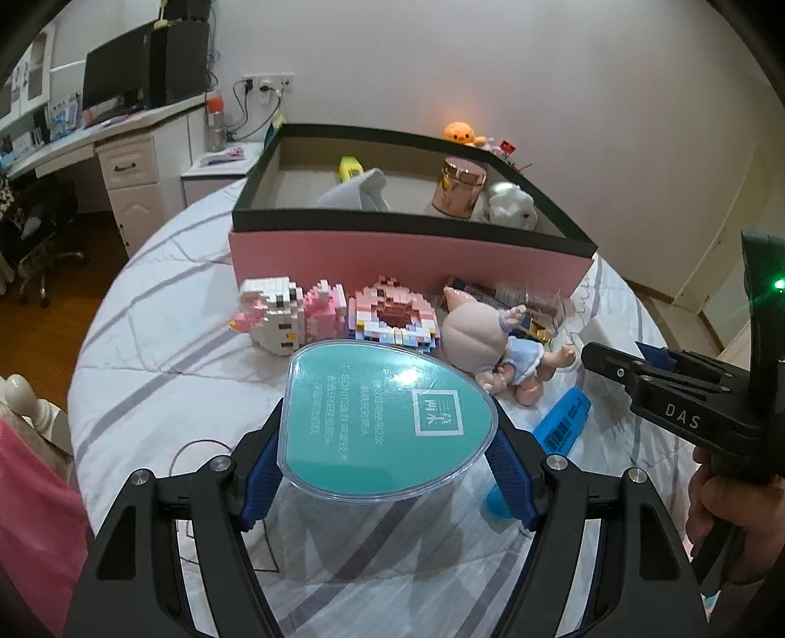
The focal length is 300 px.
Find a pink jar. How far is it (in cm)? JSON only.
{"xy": [461, 182], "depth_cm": 26.4}
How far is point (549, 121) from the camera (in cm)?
107.2
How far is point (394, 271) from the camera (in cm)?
18.9
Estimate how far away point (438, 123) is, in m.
1.136
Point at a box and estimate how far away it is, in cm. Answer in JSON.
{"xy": [279, 235], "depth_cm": 15.4}
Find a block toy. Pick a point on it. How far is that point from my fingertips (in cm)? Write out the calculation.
Where the fingertips would meet: pixel (384, 401), depth ≈ 13.1 cm
Block toy: pixel (325, 308), depth ≈ 14.4 cm
Forward = object depth − fingertip depth = 14.4 − 13.1 = 1.3 cm
Right of the fingertips ≈ -2.9 cm
Down from the fingertips ≈ -4.1 cm
Straight-line distance = √(forward² + right² + down²) = √(1.3² + (-2.9)² + (-4.1)²) = 5.2 cm
